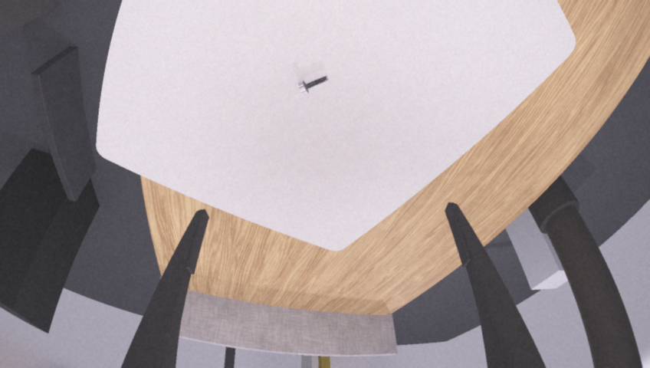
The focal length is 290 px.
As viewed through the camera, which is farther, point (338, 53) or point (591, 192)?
point (591, 192)

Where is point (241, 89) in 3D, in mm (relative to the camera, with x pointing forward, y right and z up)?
(233, -73, 83)

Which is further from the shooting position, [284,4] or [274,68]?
[274,68]

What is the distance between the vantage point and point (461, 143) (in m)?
0.284

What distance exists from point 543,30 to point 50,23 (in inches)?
66.12

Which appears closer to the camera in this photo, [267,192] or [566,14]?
[566,14]

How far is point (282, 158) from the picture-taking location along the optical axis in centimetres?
29.1

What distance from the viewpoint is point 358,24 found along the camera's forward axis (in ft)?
0.645

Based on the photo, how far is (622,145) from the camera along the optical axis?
1354 mm

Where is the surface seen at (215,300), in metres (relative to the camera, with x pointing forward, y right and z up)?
(0.545, -0.235, -0.248)

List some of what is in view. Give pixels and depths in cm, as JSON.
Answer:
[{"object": "bolt", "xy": [310, 84], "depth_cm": 22.6}]

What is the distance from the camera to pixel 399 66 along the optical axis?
0.731ft

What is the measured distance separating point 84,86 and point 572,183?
3.202m

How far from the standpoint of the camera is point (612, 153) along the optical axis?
1.418m

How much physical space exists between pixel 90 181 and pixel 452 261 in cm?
200.7

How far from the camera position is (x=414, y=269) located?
486 millimetres

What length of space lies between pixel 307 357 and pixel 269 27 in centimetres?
190.4

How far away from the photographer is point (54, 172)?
119.4 cm
